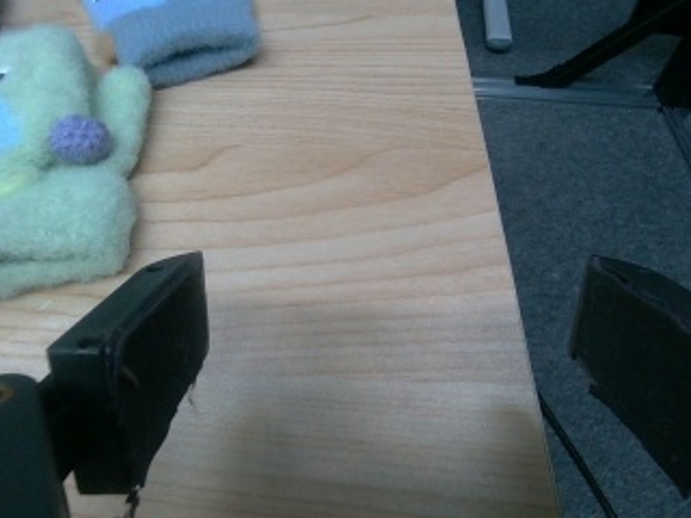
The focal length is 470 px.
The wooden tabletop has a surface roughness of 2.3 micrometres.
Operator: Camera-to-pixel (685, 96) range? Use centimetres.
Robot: 107
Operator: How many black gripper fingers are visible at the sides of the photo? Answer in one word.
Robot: Two
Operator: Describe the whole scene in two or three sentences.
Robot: A gripper with dark jaws is held over a light wooden tabletop. Soft, fuzzy knitted items in pale green and blue-grey lie towards the upper left. Beyond the table's right edge, a dark grey floor with a black cable and some dark equipment can be seen.
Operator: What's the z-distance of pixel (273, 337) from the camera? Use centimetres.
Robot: 12
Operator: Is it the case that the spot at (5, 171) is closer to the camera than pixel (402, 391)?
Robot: nope
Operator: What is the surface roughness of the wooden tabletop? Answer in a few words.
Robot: 2.3 micrometres
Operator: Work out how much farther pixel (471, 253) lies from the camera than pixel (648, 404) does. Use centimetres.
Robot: 7
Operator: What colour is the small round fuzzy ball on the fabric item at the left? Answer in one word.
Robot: Purple
